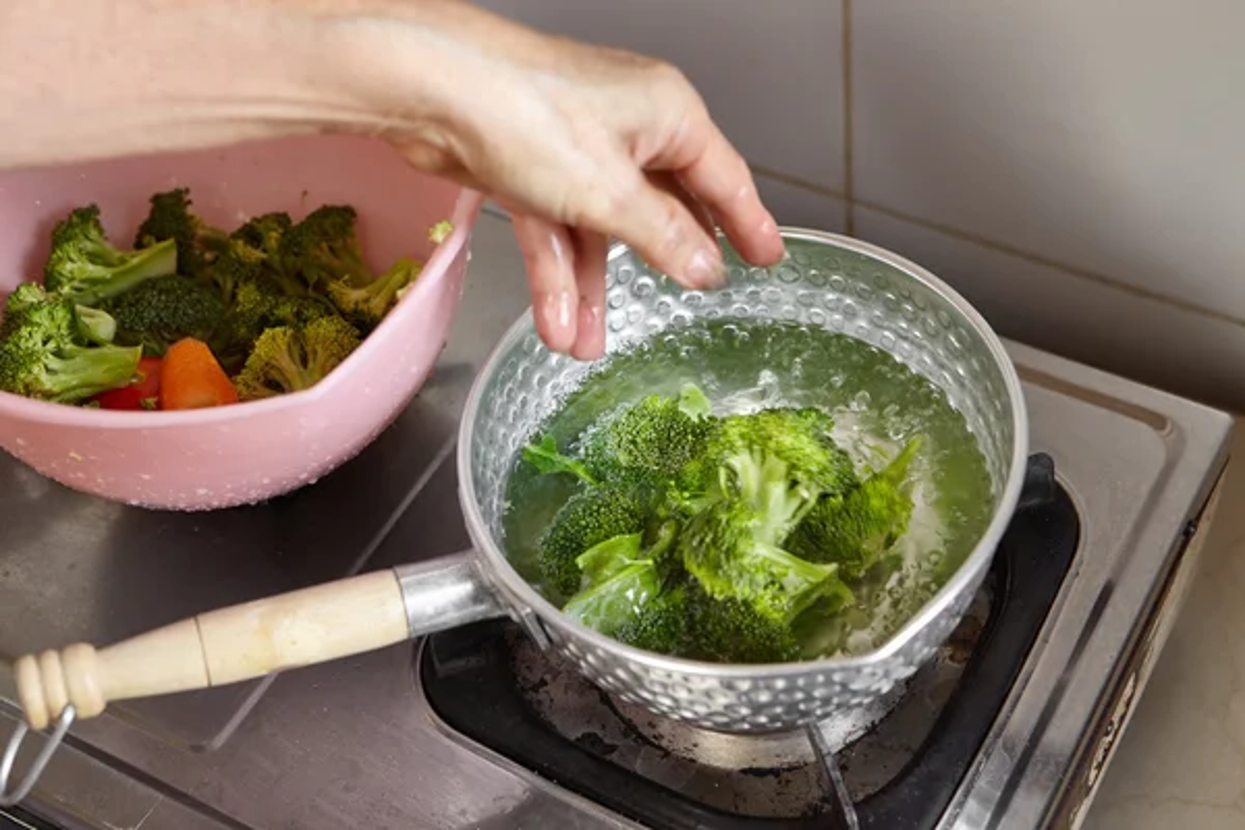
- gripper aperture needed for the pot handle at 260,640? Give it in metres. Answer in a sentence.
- I'd say 0.022 metres.
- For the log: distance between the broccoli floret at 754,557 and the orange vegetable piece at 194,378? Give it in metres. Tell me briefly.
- 0.241 metres
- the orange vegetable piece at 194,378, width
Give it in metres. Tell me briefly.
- Around 0.026 metres across.
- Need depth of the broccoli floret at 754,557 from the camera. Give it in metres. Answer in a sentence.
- That's 0.679 metres.
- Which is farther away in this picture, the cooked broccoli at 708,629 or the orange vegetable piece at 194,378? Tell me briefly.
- the orange vegetable piece
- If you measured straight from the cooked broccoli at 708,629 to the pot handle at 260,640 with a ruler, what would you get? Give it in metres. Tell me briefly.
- Around 0.141 metres.
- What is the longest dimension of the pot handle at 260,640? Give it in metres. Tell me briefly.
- close to 0.149 metres
